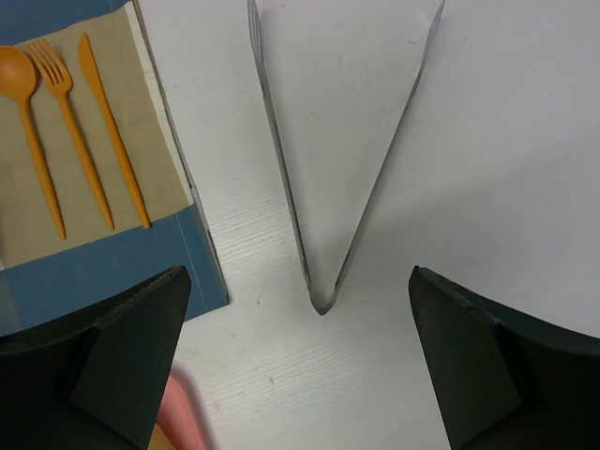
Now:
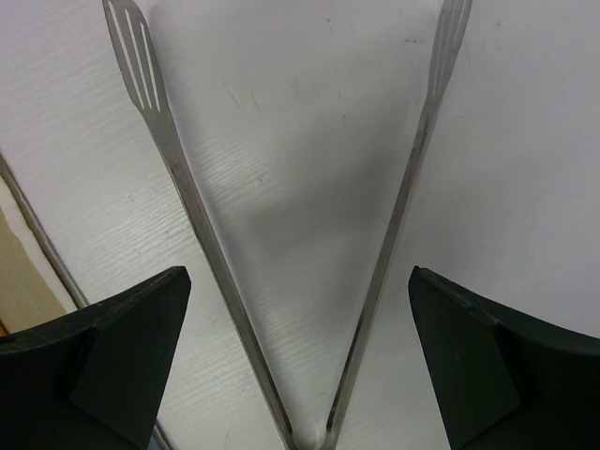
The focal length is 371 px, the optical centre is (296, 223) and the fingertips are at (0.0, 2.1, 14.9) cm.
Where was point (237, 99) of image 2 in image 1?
[304, 65]
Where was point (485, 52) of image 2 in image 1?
[457, 53]
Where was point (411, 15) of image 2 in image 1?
[412, 28]
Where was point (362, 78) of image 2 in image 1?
[380, 60]
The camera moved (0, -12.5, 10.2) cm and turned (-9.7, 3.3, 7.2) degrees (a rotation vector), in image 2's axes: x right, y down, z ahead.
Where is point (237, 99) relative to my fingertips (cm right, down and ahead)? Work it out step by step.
In image 1: (304, 65)
Lens distortion: small
Corrected for the turn = (304, 65) rotated by (9.7, -3.3, -7.2) degrees = (256, -14)
Parallax in y = -14 - 99 = -113 px
Pixels from centre = -14 - 223 = -237 px
Depth = (focal length * move down - pixels from centre * move ahead) / parallax = (371 * (-12.5) - (-237) * 10.2) / (-113) = (-4637.5 - (-2417.4)) / (-113) = -2220.1 / (-113) = 19.6 cm
Right of the camera = (x - centre x) * depth / focal length = (237 - 296) * 19.6 / 371 = -3.1 cm
Down from the camera = (y - centre y) * depth / focal length = (99 - 223) * 19.6 / 371 = -6.6 cm
Offset = (right, down, depth) - fingertips = (-3.1, -6.6, 19.6) - (0.0, 2.1, 14.9) = (-3.1, -8.7, 4.7) cm
Between the fingers? no
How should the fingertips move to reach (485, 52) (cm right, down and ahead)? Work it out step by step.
In image 1: (457, 53)
Lens distortion: small
Corrected for the turn = (457, 53) rotated by (9.7, -3.3, -7.2) degrees = (419, -45)
Parallax in y = -45 - 52 = -97 px
Pixels from centre = -45 - 223 = -268 px
Depth = (focal length * move down - pixels from centre * move ahead) / parallax = (371 * (-12.5) - (-268) * 10.2) / (-97) = (-4637.5 - (-2733.6)) / (-97) = -1903.9 / (-97) = 19.6 cm
Right of the camera ≈ 10.1 cm
Down from the camera ≈ -9.2 cm
Offset = (right, down, depth) - fingertips = (10.1, -9.2, 19.6) - (0.0, 2.1, 14.9) = (10.1, -11.3, 4.7) cm
Between the fingers? no
